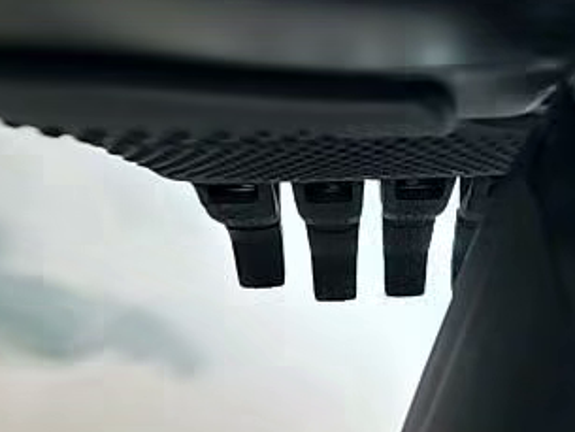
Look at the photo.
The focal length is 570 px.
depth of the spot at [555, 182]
Approximately 6.0 cm.
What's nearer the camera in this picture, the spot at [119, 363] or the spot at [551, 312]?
The spot at [551, 312].
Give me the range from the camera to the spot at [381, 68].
Approximately 6.2 cm.
